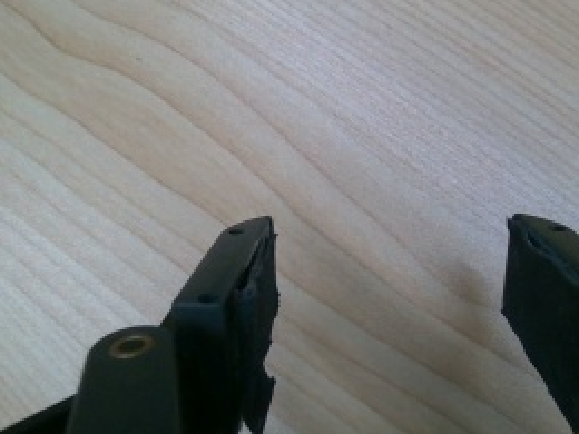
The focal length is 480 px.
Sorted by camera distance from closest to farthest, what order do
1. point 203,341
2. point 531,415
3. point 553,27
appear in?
point 203,341, point 531,415, point 553,27

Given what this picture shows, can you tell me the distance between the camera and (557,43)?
127 mm

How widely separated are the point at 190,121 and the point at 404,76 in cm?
6.0

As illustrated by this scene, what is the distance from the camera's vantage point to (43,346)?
0.127m

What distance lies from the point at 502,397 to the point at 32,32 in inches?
6.44

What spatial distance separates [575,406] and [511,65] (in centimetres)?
9.5

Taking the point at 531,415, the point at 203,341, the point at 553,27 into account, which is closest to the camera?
the point at 203,341

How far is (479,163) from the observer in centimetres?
12.2

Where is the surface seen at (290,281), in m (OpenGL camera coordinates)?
(0.001, -0.016, -0.122)

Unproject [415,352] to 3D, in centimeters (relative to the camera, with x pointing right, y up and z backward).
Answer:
(3.0, -3.3, -11.3)

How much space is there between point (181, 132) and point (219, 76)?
19 millimetres

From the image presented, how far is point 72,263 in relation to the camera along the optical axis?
0.431 feet

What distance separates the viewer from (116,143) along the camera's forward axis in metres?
0.138

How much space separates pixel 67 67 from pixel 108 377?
11.4cm

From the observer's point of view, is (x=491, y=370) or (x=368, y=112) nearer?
(x=491, y=370)

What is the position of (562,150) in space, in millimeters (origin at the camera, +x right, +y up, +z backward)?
(72, 18, -120)

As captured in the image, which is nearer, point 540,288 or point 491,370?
point 540,288

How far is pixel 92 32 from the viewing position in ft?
0.488

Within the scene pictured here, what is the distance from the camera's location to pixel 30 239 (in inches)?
5.31

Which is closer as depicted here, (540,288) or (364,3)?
(540,288)

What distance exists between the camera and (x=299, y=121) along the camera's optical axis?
13.2 centimetres

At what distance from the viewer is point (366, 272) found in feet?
0.392

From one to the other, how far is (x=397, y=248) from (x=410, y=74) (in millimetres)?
49
